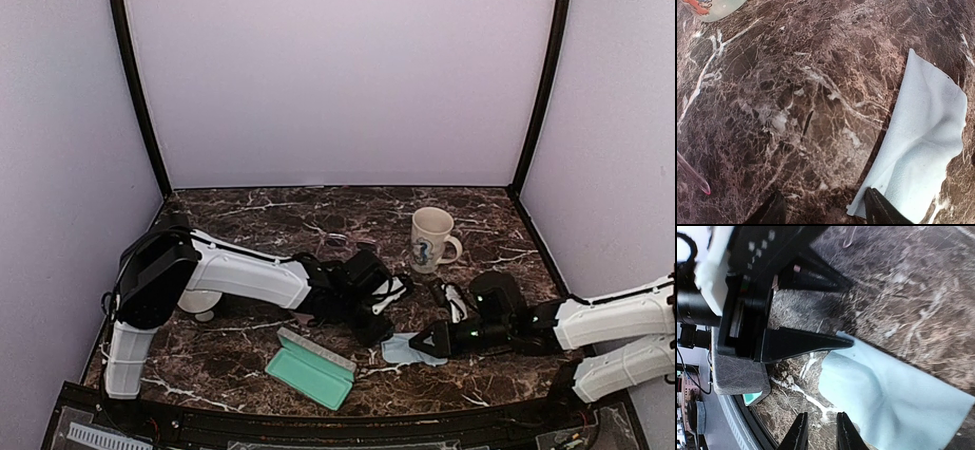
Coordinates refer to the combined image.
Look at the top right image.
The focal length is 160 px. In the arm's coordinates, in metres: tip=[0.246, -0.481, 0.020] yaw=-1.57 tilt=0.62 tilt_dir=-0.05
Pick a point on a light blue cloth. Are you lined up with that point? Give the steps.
Light blue cloth: pixel (919, 140)
Going straight down, the gripper lands at: (825, 195)
Error right in the picture ≈ 0.070 m
Error up in the picture ≈ 0.033 m
Picture right, in the arm's axes = (cos(yaw), sin(yaw)) = (cos(-1.57), sin(-1.57)) = (0.001, -1.000)
Picture up, in the arm's axes = (-sin(yaw), cos(yaw)) = (1.000, 0.001)
Move = error right × picture right + error up × picture up = 0.070 × (0.001, -1.000) + 0.033 × (1.000, 0.001) = (0.033, -0.070) m
Goal = tip + move = (0.246, -0.481) + (0.033, -0.070) = (0.279, -0.551) m
Distance to move = √(0.033² + (-0.070)²) = 0.077 m
Lined up (within 0.02 m)? 0.077 ≥ 0.02, so no
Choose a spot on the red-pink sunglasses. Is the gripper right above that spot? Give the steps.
Red-pink sunglasses: pixel (693, 176)
Going straight down, the gripper lands at: (825, 195)
Error right in the picture ≈ -0.110 m
Error up in the picture ≈ 0.003 m
Picture right, in the arm's axes = (cos(yaw), sin(yaw)) = (cos(-1.57), sin(-1.57)) = (0.001, -1.000)
Picture up, in the arm's axes = (-sin(yaw), cos(yaw)) = (1.000, 0.001)
Move = error right × picture right + error up × picture up = -0.110 × (0.001, -1.000) + 0.003 × (1.000, 0.001) = (0.003, 0.110) m
Goal = tip + move = (0.246, -0.481) + (0.003, 0.110) = (0.249, -0.371) m
Distance to move = √(0.003² + 0.110²) = 0.110 m
Lined up (within 0.02 m)? 0.110 ≥ 0.02, so no
